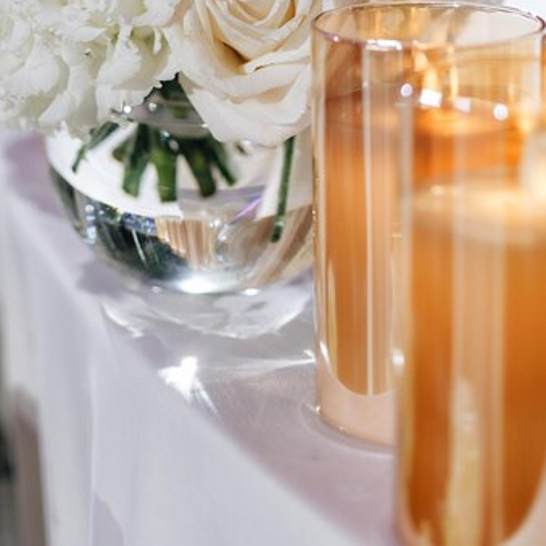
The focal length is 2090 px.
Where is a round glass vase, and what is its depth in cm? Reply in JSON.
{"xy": [189, 219], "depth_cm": 72.1}
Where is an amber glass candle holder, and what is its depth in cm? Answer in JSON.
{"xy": [380, 153], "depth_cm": 61.0}
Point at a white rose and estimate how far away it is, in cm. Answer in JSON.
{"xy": [253, 15], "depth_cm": 64.6}
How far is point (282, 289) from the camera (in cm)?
75.3
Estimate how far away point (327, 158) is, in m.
0.625
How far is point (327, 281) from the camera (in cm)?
63.1
